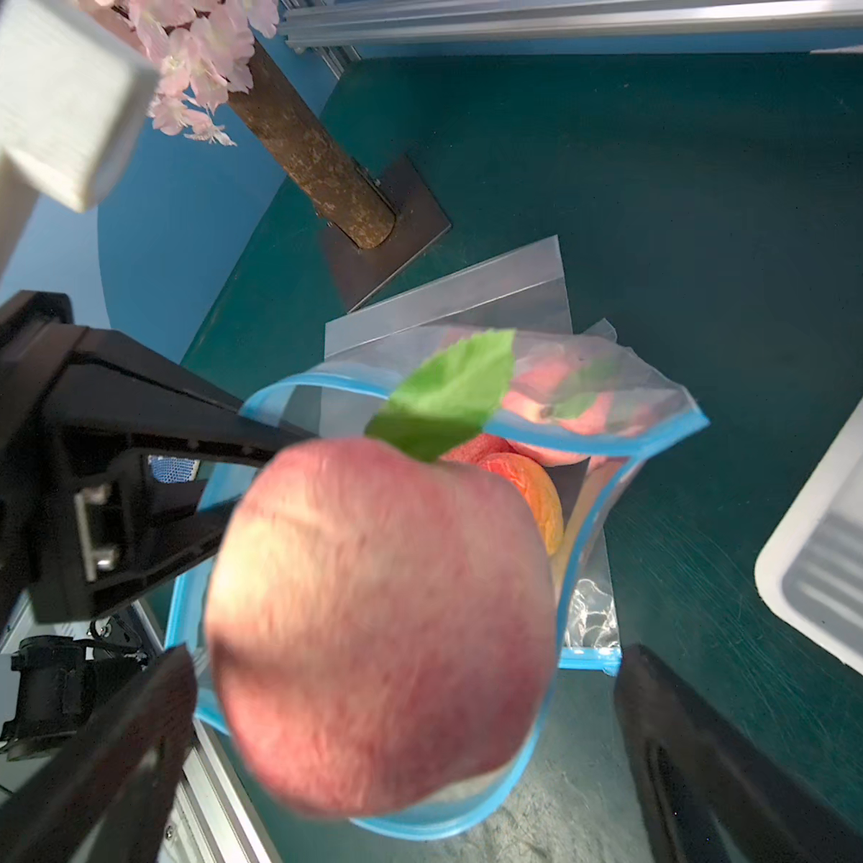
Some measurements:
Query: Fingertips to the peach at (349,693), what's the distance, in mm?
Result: 13mm
